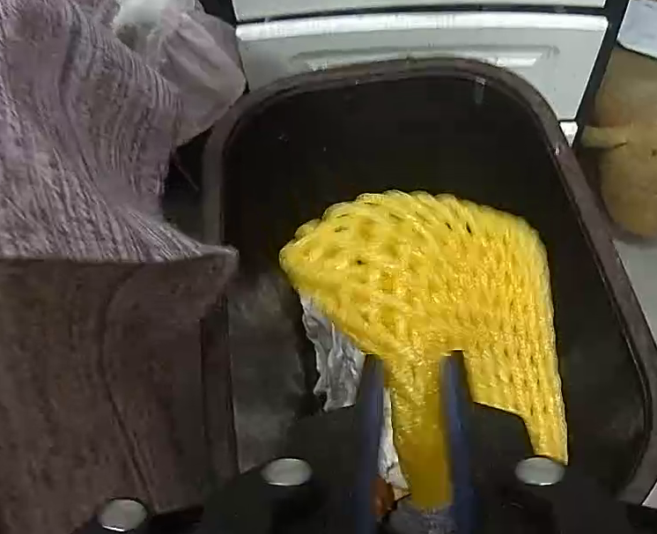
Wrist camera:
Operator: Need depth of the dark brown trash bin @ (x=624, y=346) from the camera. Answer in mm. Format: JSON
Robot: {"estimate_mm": 231}
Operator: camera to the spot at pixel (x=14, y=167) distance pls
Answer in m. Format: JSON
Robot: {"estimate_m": 0.112}
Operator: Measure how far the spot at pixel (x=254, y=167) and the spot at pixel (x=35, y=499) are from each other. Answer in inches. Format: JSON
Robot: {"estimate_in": 10.7}
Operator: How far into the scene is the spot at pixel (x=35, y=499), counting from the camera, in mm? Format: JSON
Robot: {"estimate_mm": 97}
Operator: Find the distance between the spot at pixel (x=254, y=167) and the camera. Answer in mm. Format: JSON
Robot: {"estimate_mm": 344}
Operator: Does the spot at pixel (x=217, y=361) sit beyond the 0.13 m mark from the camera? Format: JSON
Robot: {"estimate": true}
